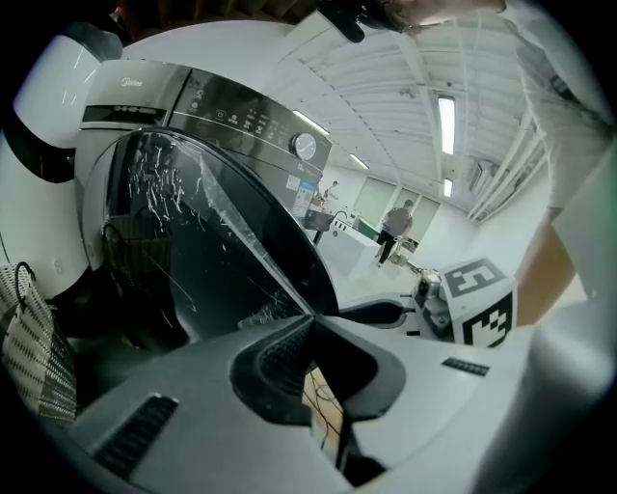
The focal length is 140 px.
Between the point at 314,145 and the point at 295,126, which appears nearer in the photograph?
the point at 295,126

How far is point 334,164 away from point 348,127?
2511 mm

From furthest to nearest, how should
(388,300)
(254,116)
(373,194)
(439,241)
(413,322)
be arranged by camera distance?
1. (373,194)
2. (439,241)
3. (254,116)
4. (388,300)
5. (413,322)

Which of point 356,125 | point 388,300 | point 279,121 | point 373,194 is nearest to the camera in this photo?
point 388,300

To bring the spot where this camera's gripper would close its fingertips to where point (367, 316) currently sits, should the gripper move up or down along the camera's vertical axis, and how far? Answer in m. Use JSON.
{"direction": "down", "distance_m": 0.041}

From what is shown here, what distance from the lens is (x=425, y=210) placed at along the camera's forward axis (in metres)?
4.132

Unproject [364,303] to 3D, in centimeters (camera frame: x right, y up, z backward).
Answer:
(7.0, -7.4, -17.2)

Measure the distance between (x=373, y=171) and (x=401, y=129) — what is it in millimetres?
2959

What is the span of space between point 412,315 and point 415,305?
15mm

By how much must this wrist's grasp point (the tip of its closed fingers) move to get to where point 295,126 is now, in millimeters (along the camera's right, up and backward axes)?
(-42, 332, -173)

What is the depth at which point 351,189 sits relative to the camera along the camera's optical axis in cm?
551.8

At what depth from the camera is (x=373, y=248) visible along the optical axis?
92.22 inches

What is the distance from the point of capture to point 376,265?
3.218 meters

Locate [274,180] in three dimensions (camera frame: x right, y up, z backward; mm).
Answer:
(-86, 156, -325)

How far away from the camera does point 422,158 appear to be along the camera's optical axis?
2652 mm

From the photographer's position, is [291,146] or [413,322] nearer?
[413,322]

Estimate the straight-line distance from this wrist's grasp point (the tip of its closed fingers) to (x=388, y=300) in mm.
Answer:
108

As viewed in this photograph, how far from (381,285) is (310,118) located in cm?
439.7

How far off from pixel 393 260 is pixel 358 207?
2.458m

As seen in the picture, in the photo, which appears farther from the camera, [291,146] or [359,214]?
[359,214]

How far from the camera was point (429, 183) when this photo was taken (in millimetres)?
3472

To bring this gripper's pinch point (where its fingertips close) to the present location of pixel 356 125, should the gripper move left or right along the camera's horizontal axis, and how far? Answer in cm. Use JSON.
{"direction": "right", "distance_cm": 109.9}

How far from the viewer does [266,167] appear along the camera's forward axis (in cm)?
29.7

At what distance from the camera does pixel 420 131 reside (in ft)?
6.169

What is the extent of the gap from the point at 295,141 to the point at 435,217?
5550mm

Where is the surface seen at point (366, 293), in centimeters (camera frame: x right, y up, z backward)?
(85.2, -72.3, -204.9)

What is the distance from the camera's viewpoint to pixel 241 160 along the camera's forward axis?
0.257 metres
